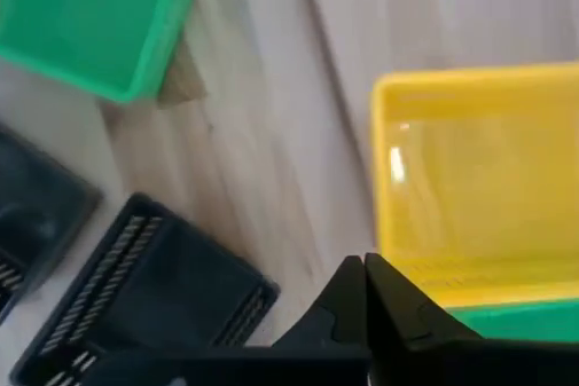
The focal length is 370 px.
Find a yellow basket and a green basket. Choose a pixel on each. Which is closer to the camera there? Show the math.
Yellow basket: at (527, 154), depth ≈ 22.7 cm
Green basket: at (96, 44), depth ≈ 27.6 cm
Comparison: 22.7 < 27.6
Answer: yellow basket
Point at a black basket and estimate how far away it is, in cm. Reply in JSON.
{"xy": [165, 296], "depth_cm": 29.1}
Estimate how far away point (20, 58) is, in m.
0.22
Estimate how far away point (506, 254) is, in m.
0.23
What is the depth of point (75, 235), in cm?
28.5
